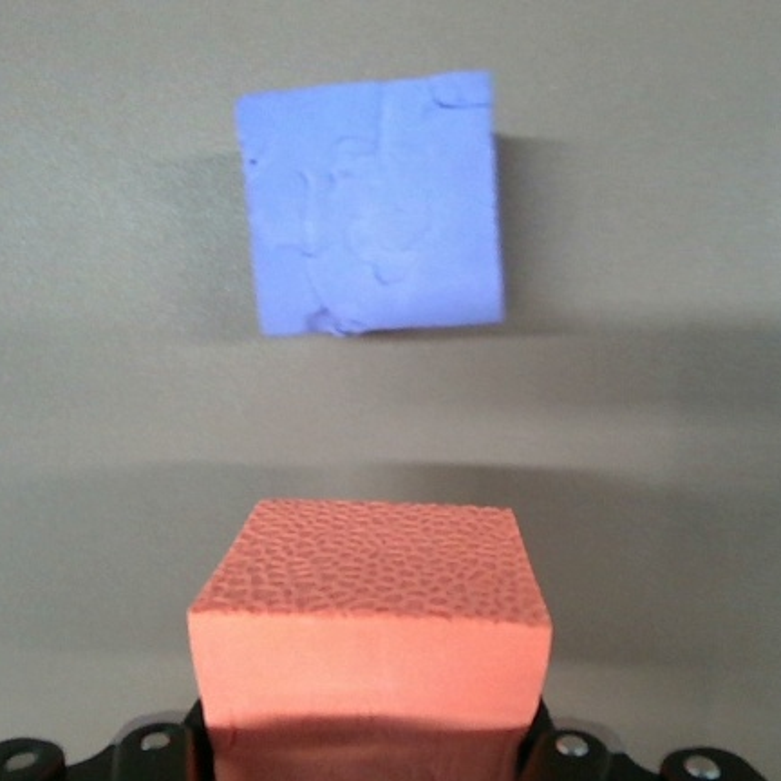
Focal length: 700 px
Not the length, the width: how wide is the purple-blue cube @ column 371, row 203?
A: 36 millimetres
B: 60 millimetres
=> B
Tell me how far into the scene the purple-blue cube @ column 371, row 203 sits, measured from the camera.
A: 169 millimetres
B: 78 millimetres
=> A
